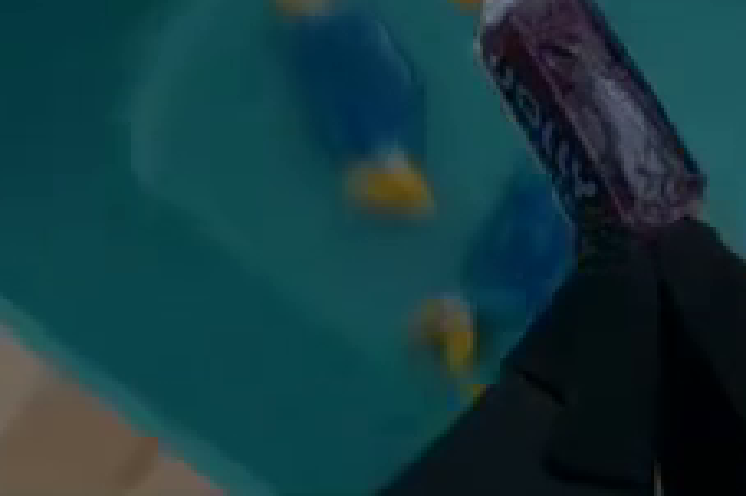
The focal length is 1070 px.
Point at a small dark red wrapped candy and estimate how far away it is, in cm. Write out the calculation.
Position in the image: (586, 100)
Edge pixels: (508, 106), (618, 41)
Apparent span = sqrt((618 - 508)^2 + (106 - 41)^2) = 128 px
True span: about 1.4 cm
Distance = focal length * true span / apparent span = 1070 * 1.4 / 128 = 11.7 cm
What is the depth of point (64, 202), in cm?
17.4
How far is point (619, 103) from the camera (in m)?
0.11
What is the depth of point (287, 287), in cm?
20.0
